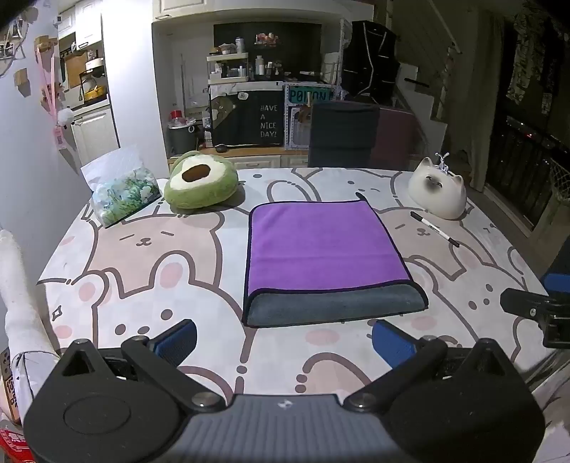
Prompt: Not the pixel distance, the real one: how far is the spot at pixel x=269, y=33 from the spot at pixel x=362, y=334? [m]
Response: 2.22 meters

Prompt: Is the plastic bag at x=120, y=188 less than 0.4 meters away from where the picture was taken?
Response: No

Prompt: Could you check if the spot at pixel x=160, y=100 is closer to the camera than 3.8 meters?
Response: Yes

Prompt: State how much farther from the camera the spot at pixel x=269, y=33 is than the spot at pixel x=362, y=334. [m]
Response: 1.15 meters

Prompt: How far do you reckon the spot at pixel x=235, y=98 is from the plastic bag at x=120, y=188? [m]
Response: 1.72 meters

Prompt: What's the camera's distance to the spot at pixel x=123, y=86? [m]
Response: 1.47 meters

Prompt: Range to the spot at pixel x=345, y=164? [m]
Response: 1.38 meters

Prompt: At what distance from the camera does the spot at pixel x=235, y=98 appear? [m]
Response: 1.83 meters

